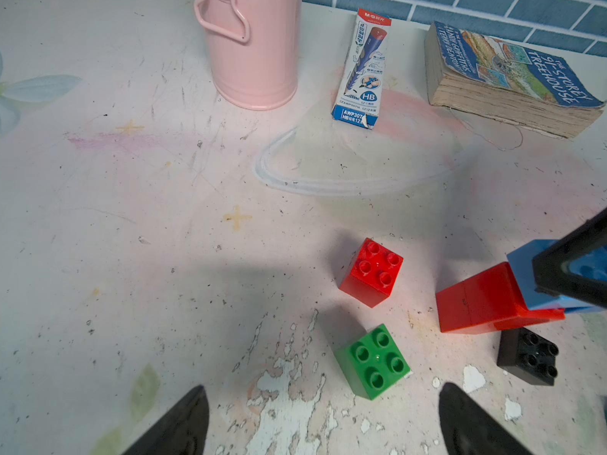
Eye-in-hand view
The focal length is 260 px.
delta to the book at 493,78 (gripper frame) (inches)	8 right, 4 up, 11 forward
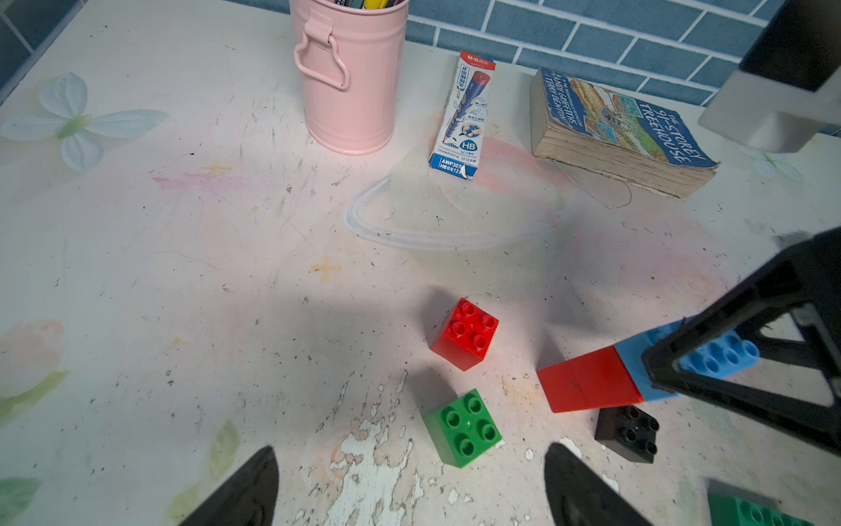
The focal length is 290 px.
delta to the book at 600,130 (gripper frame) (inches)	8 right, 3 up, 12 forward
